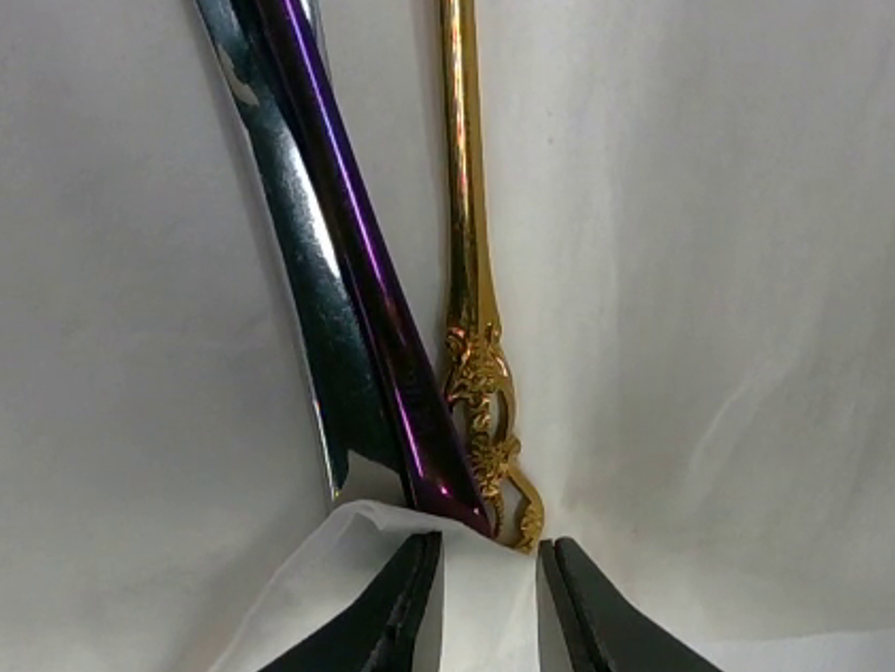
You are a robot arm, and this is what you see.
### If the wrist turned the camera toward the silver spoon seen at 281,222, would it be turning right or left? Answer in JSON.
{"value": "left"}

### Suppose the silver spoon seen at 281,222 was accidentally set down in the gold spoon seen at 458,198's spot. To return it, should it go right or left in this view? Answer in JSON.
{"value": "left"}

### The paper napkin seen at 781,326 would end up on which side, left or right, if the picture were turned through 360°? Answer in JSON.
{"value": "right"}

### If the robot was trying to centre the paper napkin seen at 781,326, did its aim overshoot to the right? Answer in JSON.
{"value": "no"}

